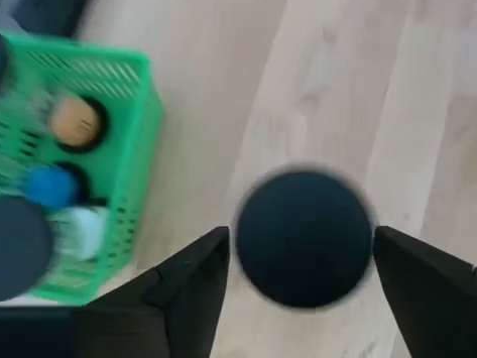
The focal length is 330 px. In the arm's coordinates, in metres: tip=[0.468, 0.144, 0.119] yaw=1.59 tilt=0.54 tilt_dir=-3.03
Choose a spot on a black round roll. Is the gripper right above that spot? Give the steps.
Black round roll: pixel (303, 237)
Where the gripper would land: (299, 236)
Gap right in the image ≈ 0.001 m
Gap up in the image ≈ -0.001 m
Image right, in the arm's axes = (cos(yaw), sin(yaw)) = (cos(1.59), sin(1.59)) = (-0.019, 1.000)
Image up, in the arm's axes = (-sin(yaw), cos(yaw)) = (-1.000, -0.019)
Move = gap right * image right + gap up * image up = 0.001 * (-0.019, 1.000) + (-0.001) * (-1.000, -0.019) = (0.001, 0.001) m
Goal = tip + move = (0.468, 0.144) + (0.001, 0.001) = (0.469, 0.145) m
Length of the move = sqrt(0.001^2 + 0.001^2) = 0.001 m
Lined up (within 0.02 m)? 0.001 < 0.02, so yes
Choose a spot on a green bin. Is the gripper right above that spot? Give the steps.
Green bin: pixel (131, 126)
Where the gripper would land: (299, 236)
Gap right in the image ≈ -0.090 m
Gap up in the image ≈ 0.062 m
Image right, in the arm's axes = (cos(yaw), sin(yaw)) = (cos(1.59), sin(1.59)) = (-0.019, 1.000)
Image up, in the arm's axes = (-sin(yaw), cos(yaw)) = (-1.000, -0.019)
Move = gap right * image right + gap up * image up = -0.090 * (-0.019, 1.000) + 0.062 * (-1.000, -0.019) = (-0.060, -0.091) m
Goal = tip + move = (0.468, 0.144) + (-0.060, -0.091) = (0.408, 0.053) m
Length of the move = sqrt((-0.060)^2 + (-0.091)^2) = 0.109 m
Lined up (within 0.02 m)? 0.109 >= 0.02, so no
